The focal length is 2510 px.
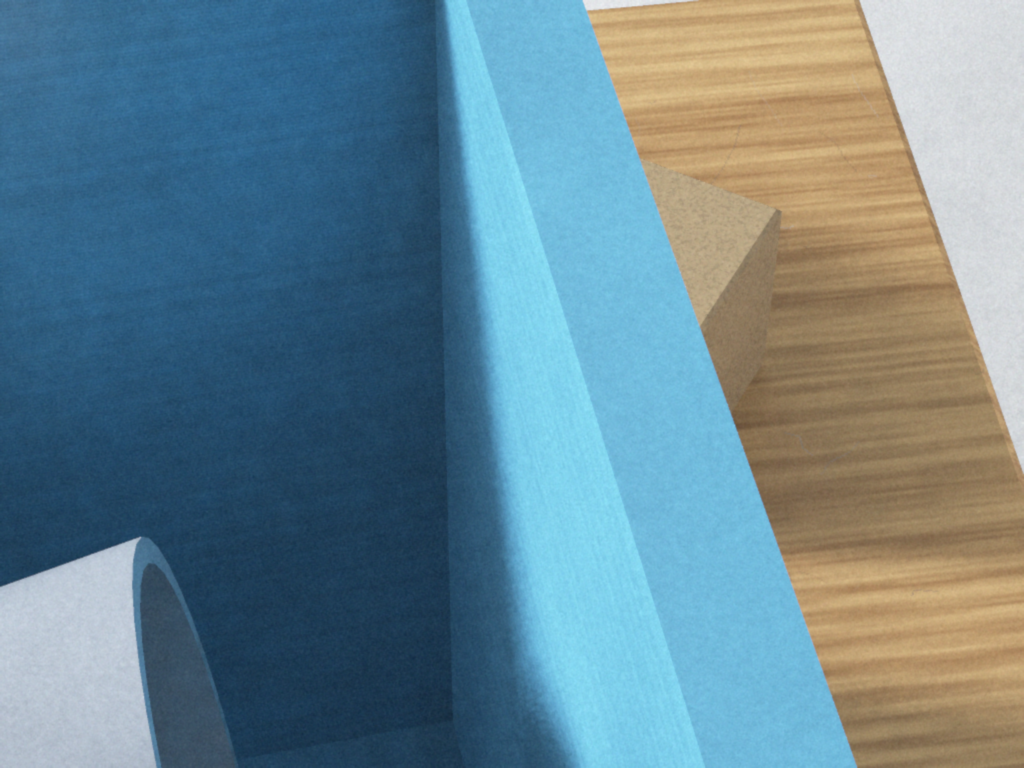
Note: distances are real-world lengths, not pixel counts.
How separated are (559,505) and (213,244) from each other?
0.073 metres

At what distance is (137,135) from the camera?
0.964 ft

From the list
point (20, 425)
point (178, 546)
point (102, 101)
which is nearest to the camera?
point (102, 101)

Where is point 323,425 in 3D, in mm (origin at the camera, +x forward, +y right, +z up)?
(341, -26, -6)

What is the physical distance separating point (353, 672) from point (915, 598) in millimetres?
100

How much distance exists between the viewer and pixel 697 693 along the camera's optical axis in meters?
0.209

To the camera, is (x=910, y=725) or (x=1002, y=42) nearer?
(x=910, y=725)

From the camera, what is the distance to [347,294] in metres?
0.322

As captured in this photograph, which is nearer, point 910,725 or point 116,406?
point 116,406

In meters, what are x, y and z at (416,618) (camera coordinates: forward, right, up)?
(0.380, -0.014, -0.036)

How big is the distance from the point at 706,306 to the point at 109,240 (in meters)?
0.133

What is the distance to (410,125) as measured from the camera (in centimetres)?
30.2

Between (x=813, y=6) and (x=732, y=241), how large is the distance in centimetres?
11.7

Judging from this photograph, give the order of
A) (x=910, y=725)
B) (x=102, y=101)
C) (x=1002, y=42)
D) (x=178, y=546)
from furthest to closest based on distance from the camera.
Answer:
1. (x=1002, y=42)
2. (x=910, y=725)
3. (x=178, y=546)
4. (x=102, y=101)

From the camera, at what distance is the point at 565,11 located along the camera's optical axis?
0.866ft

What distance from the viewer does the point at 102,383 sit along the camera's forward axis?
325mm

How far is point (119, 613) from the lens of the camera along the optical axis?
0.849 ft

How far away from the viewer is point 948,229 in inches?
55.58

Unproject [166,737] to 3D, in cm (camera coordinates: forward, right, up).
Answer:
(30.6, -4.2, -4.3)

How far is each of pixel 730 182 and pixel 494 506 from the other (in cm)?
19.2

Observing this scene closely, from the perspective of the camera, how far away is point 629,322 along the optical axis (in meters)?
0.235

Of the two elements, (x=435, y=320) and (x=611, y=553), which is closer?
(x=611, y=553)
